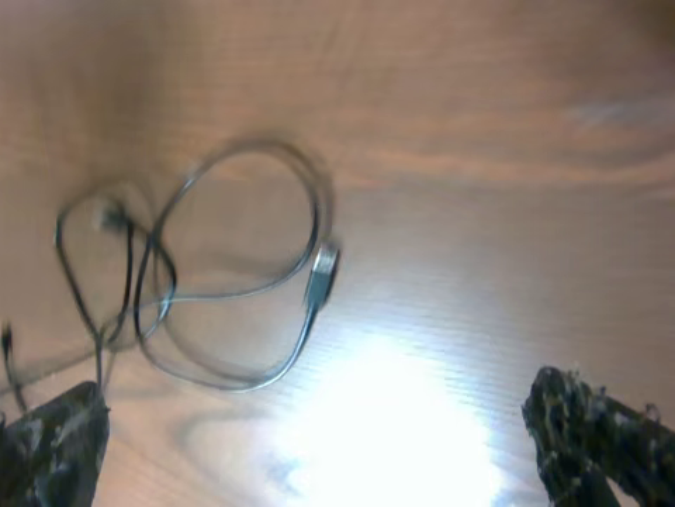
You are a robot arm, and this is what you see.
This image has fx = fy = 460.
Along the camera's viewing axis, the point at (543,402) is nine centimetres out.
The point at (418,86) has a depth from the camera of twenty-eight centimetres.
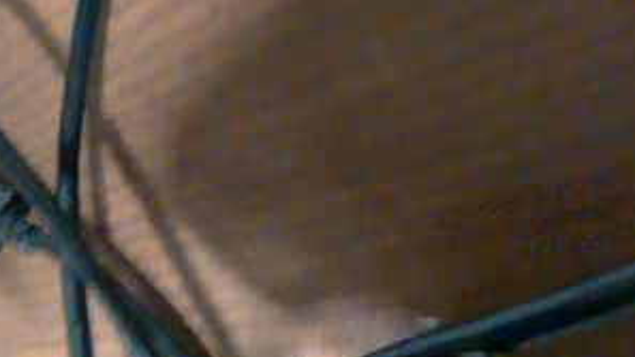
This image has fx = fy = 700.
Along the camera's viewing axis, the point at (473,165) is nine centimetres out.
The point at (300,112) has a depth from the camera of eleven centimetres.
